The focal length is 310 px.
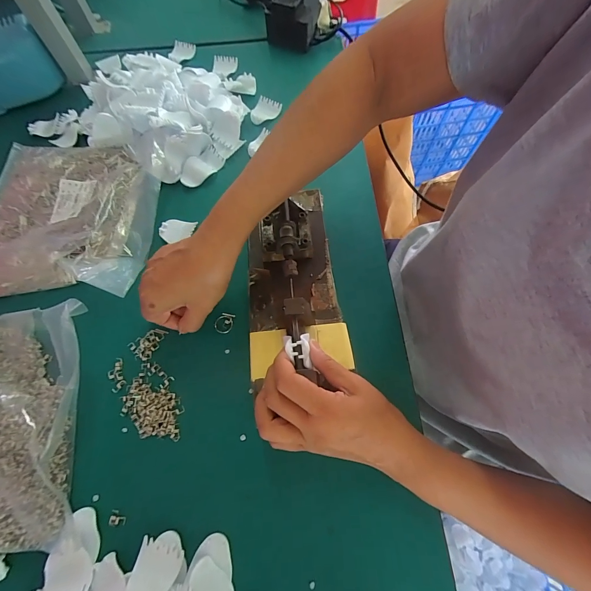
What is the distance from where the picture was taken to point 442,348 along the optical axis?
30.3 centimetres

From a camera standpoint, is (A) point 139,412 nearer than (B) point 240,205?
No

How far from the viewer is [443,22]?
21.9 cm

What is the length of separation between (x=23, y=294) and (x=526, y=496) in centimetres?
55.6

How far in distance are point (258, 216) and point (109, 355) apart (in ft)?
0.752

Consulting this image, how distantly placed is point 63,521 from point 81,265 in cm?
26.0

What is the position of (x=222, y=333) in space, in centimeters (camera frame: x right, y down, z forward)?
(-8.3, 4.3, 34.9)

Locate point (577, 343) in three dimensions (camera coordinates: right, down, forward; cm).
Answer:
(16.7, 2.8, 18.1)

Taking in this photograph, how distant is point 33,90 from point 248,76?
32.2cm

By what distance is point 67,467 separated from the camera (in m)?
0.299

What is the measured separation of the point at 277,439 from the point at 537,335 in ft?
0.684

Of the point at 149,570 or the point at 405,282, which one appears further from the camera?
the point at 405,282

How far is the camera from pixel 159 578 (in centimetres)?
25.5

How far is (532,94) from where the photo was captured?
0.209m

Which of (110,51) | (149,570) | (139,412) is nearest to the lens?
(149,570)

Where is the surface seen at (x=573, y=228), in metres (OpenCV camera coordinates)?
(0.154, -0.037, 0.170)

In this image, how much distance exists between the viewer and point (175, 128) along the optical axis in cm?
40.7

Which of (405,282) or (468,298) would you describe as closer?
(468,298)

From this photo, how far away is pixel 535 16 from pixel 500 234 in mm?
132

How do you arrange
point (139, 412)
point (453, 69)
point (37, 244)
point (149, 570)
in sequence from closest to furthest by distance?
point (453, 69) → point (149, 570) → point (139, 412) → point (37, 244)

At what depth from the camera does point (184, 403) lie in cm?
32.4

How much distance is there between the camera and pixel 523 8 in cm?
18.9

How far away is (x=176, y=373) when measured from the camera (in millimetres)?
335
